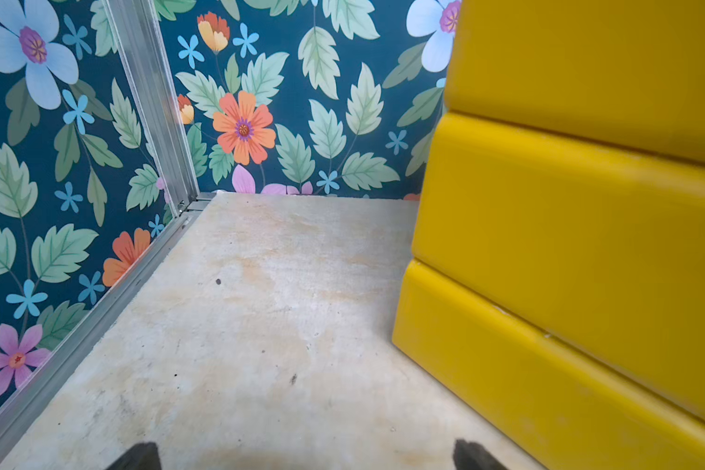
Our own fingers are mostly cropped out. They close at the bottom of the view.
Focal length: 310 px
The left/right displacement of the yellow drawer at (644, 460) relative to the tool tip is 14.1 centimetres right.
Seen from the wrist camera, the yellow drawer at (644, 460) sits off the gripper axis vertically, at 3.5 centimetres down.
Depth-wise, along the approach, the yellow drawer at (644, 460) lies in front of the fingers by 2.3 centimetres.
